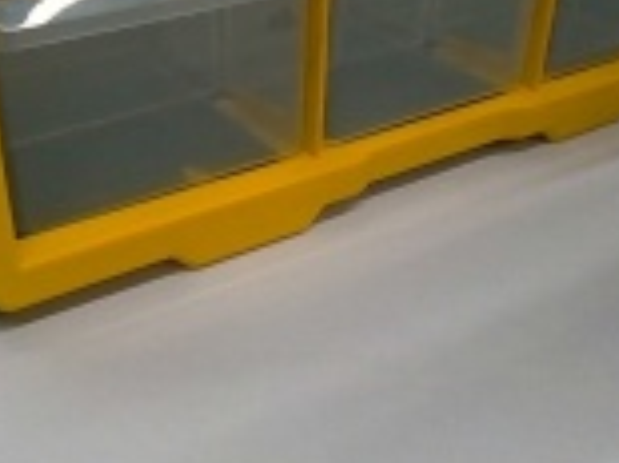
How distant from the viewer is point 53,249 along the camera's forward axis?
270 millimetres

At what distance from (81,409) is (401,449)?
0.091 metres

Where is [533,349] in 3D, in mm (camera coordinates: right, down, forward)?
(70, 37, 280)

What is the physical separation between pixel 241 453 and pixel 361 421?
36 mm

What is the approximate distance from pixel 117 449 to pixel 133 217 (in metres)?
0.084

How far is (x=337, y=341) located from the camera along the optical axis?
0.278 metres

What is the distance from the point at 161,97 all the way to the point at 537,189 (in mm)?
172

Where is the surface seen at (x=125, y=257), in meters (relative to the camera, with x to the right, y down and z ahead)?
(-0.061, 0.009, 0.283)

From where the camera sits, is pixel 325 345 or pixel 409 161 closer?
pixel 325 345

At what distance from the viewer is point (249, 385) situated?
257 millimetres

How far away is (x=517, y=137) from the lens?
391 mm

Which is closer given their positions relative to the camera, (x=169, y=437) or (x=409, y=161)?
(x=169, y=437)

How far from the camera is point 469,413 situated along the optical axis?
253 mm

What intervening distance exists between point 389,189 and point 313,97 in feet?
0.218

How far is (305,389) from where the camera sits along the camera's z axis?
10.15 inches

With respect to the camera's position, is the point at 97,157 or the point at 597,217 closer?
the point at 97,157

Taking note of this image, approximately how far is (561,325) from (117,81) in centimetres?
16.4

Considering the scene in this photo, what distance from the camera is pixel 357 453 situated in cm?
23.7

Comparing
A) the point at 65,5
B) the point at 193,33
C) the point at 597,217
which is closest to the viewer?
the point at 65,5

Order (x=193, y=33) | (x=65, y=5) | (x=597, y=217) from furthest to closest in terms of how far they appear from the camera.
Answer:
(x=597, y=217) → (x=193, y=33) → (x=65, y=5)

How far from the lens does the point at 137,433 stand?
23.9 cm

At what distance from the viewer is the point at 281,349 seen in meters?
0.273

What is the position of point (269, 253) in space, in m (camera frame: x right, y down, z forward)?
(-0.015, 0.008, 0.320)
